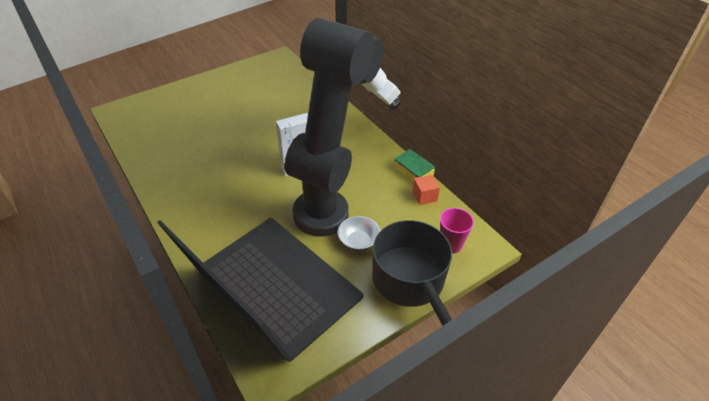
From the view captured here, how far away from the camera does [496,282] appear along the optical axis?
183.8cm

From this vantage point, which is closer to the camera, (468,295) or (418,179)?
(418,179)

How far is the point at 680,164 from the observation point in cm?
236.7

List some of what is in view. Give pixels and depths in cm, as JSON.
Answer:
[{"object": "cup", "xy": [457, 224], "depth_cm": 121.7}, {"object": "pot", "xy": [412, 262], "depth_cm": 118.7}, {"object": "sponge", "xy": [413, 165], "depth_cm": 137.0}, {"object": "cube", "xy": [426, 190], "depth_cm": 128.7}]

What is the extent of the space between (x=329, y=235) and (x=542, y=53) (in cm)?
69.2

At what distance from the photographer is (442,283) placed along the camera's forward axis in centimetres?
109.7

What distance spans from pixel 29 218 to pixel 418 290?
178.0cm

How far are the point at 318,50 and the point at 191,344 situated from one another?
23.92 inches

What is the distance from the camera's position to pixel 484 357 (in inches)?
25.76

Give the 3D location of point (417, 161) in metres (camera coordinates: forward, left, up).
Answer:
(1.383, -0.169, 0.106)

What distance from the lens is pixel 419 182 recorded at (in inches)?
51.37

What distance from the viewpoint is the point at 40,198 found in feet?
7.055

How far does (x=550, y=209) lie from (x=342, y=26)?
2.721 feet

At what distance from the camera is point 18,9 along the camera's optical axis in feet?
3.066

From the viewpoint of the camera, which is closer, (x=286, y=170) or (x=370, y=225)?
(x=286, y=170)

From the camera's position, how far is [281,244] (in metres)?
1.208

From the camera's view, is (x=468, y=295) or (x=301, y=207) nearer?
(x=301, y=207)

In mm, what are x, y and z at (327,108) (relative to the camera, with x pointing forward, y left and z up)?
(1056, 57, 191)
